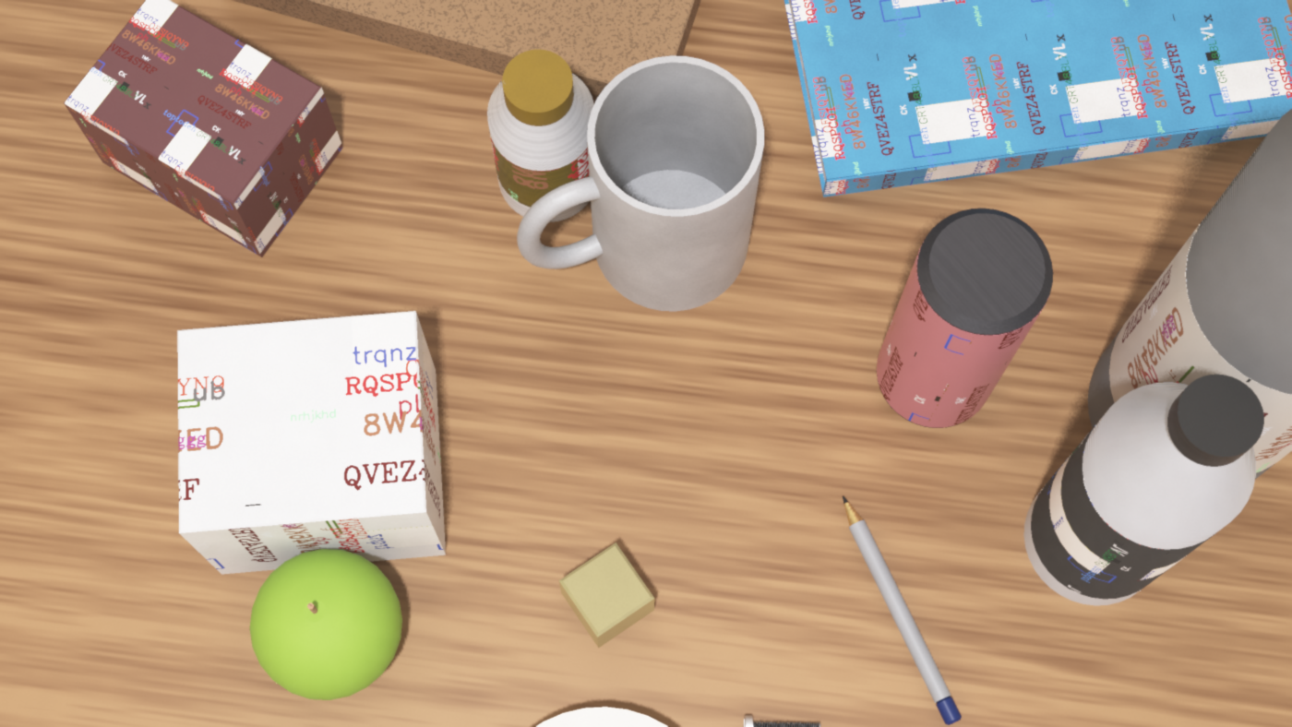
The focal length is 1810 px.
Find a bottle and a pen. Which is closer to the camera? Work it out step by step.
Bottle: pixel (1145, 488), depth ≈ 66.0 cm
Pen: pixel (902, 616), depth ≈ 78.3 cm
Depths: 66.0 < 78.3
Closer to the camera: bottle
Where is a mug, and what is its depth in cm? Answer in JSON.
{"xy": [666, 162], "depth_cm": 84.7}
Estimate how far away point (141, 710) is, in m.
0.776
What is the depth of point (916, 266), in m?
0.705
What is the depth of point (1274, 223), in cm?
59.4
